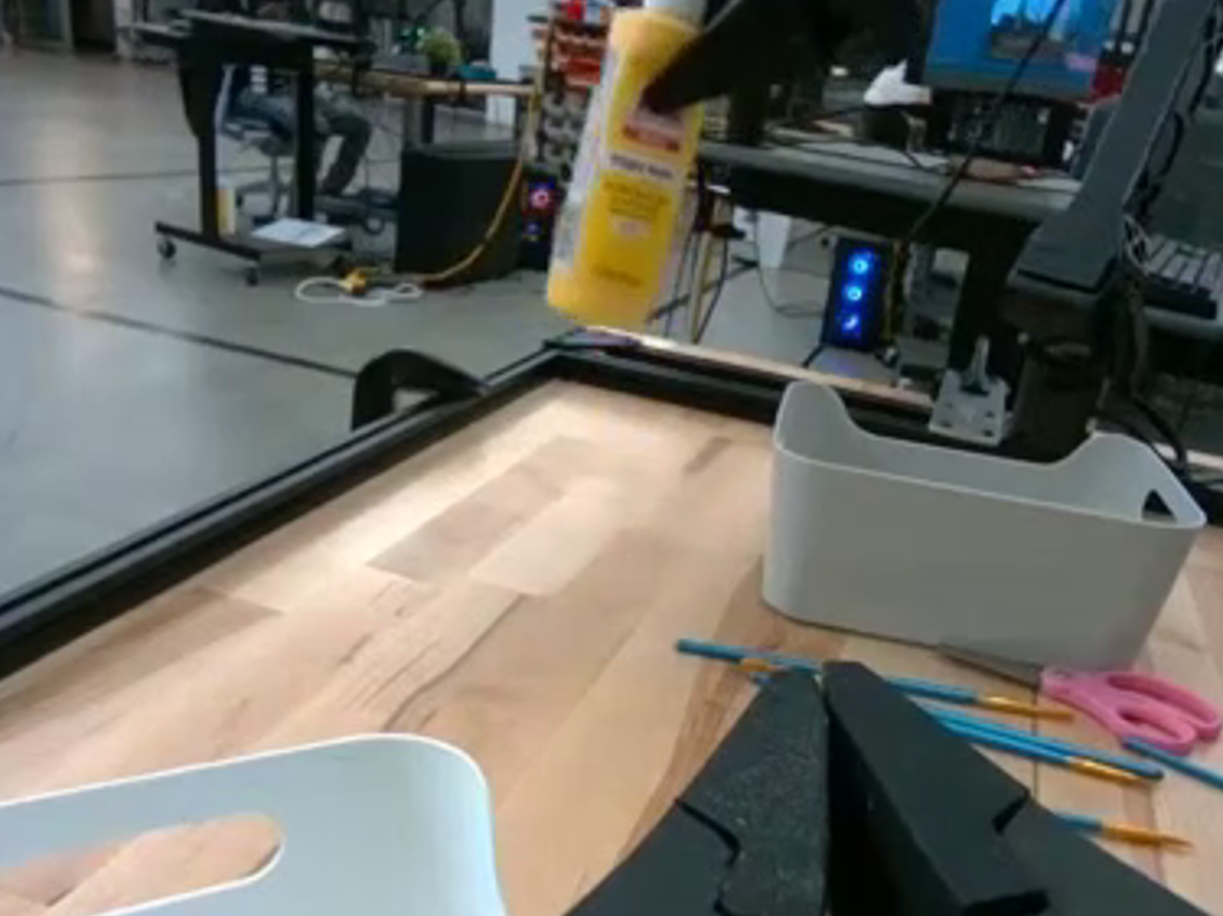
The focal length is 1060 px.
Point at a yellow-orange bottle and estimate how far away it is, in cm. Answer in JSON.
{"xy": [624, 161], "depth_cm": 47.2}
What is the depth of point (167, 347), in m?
3.436
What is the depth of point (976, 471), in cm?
60.8
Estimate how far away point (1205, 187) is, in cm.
197.3
